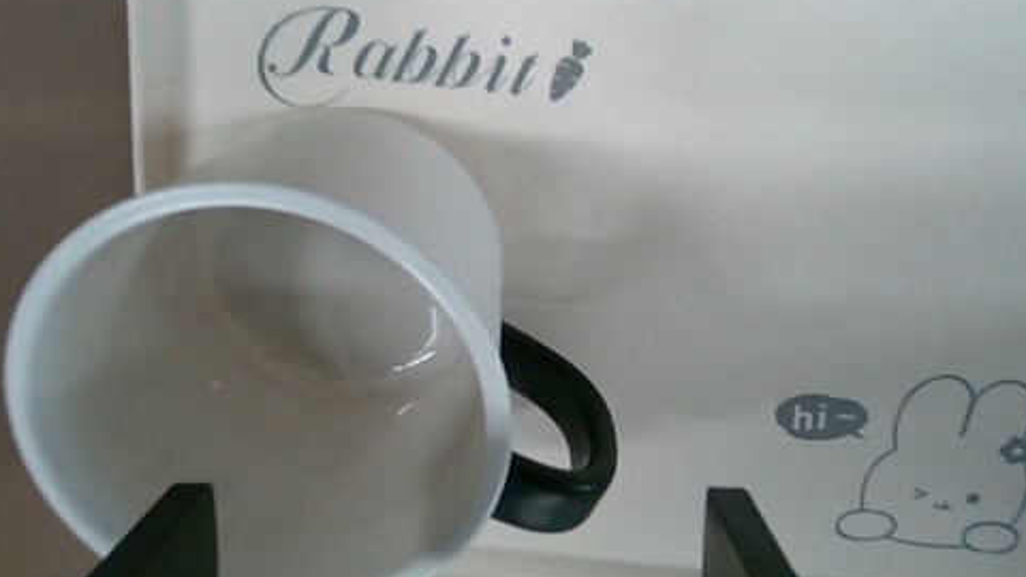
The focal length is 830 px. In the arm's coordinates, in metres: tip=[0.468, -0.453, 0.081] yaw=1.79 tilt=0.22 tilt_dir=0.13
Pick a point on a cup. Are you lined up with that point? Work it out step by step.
Cup: pixel (274, 328)
Where the gripper would land: (459, 531)
Offset right in the image: about -0.059 m
Offset up in the image: about 0.008 m
Image right, in the arm's axes = (cos(yaw), sin(yaw)) = (cos(1.79), sin(1.79)) = (-0.217, 0.976)
Image up, in the arm's axes = (-sin(yaw), cos(yaw)) = (-0.976, -0.217)
Move = offset right * image right + offset up * image up = -0.059 * (-0.217, 0.976) + 0.008 * (-0.976, -0.217) = (0.005, -0.059) m
Target = tip + move = (0.468, -0.453) + (0.005, -0.059) = (0.473, -0.512) m
Length of the move = sqrt(0.005^2 + (-0.059)^2) = 0.059 m
Lined up (within 0.02 m)? 0.059 >= 0.02, so no
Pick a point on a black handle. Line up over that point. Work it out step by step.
Black handle: pixel (550, 498)
Where the gripper would land: (459, 531)
Offset right in the image: about 0.019 m
Offset up in the image: about -0.003 m
Image right, in the arm's axes = (cos(yaw), sin(yaw)) = (cos(1.79), sin(1.79)) = (-0.217, 0.976)
Image up, in the arm's axes = (-sin(yaw), cos(yaw)) = (-0.976, -0.217)
Move = offset right * image right + offset up * image up = 0.019 * (-0.217, 0.976) + (-0.003) * (-0.976, -0.217) = (-0.001, 0.019) m
Target = tip + move = (0.468, -0.453) + (-0.001, 0.019) = (0.467, -0.434) m
Length of the move = sqrt((-0.001)^2 + 0.019^2) = 0.019 m
Lined up to begin with (within 0.02 m)? 0.019 < 0.02, so yes
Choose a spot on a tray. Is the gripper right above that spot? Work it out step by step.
Tray: pixel (834, 186)
Where the gripper would land: (459, 531)
Offset right in the image: about 0.097 m
Offset up in the image: about 0.048 m
Image right, in the arm's axes = (cos(yaw), sin(yaw)) = (cos(1.79), sin(1.79)) = (-0.217, 0.976)
Image up, in the arm's axes = (-sin(yaw), cos(yaw)) = (-0.976, -0.217)
Move = offset right * image right + offset up * image up = 0.097 * (-0.217, 0.976) + 0.048 * (-0.976, -0.217) = (-0.068, 0.084) m
Target = tip + move = (0.468, -0.453) + (-0.068, 0.084) = (0.400, -0.369) m
Length of the move = sqrt((-0.068)^2 + 0.084^2) = 0.108 m
Lined up (within 0.02 m)? 0.108 >= 0.02, so no
